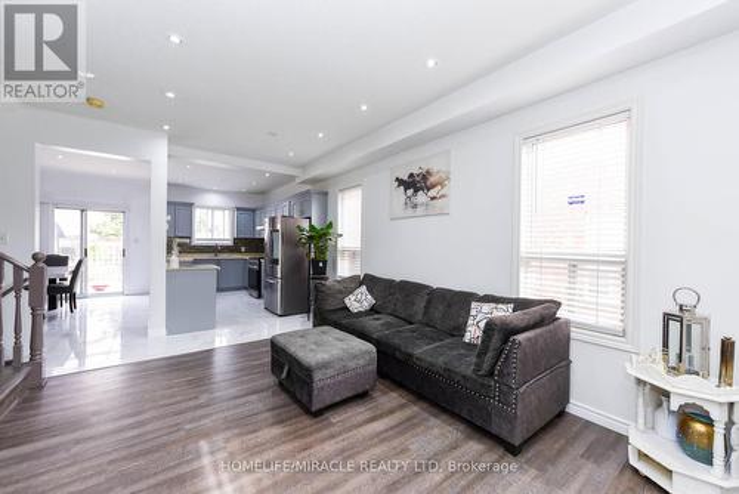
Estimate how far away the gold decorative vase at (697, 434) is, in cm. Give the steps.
Edges: (696, 411), (696, 461)
Actual size ≈ 27.4 cm
Apparent size = 461 - 411 = 50 px
Focal length ≈ 310 px
Depth = focal length × actual size / apparent size = 310 × 27.4 / 50 = 169.9 cm
